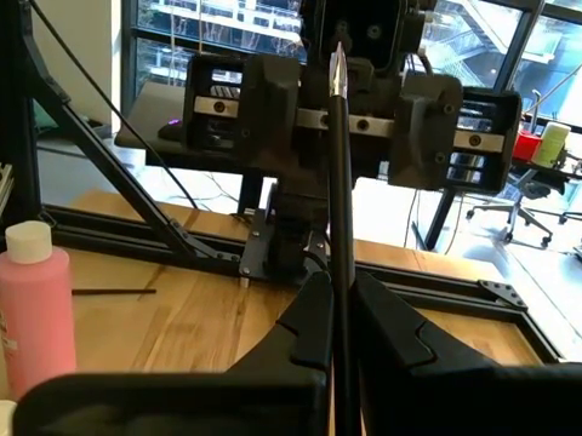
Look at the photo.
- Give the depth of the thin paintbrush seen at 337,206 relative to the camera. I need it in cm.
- 10.4 cm
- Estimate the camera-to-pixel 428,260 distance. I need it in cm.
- 69.5 cm
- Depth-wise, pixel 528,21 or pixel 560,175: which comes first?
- pixel 560,175
